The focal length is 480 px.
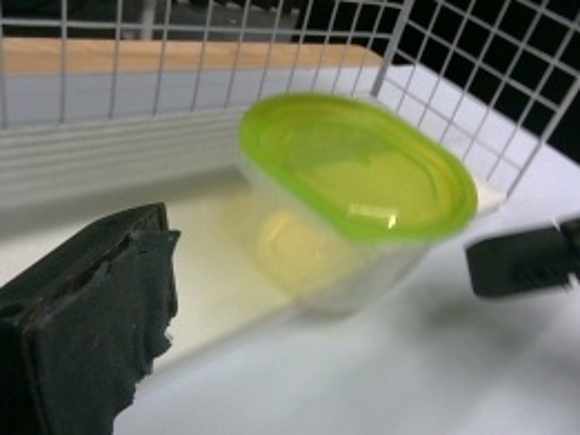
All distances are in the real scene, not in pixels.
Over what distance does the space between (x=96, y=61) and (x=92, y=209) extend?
0.566ft

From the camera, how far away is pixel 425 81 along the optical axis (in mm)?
528

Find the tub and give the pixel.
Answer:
[356, 180]

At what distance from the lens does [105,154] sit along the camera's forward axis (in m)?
0.257

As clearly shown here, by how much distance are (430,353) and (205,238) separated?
121mm

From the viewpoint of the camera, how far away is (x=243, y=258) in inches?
8.93

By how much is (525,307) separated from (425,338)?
8.5cm

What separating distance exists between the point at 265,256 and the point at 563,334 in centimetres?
18.5

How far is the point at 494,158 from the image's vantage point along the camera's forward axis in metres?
0.415

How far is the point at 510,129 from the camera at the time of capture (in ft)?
1.605

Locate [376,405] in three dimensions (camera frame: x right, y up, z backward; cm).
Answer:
(3.7, -7.9, -20.1)

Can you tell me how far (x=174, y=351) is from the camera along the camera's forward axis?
0.182m

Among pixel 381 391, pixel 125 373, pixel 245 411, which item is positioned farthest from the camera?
pixel 381 391

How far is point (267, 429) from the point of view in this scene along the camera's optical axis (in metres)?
0.182

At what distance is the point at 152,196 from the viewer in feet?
0.794

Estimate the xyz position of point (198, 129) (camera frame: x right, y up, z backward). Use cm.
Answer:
(-5.4, 5.3, -29.9)

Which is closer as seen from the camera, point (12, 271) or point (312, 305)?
point (12, 271)

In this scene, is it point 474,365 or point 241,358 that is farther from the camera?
point 474,365
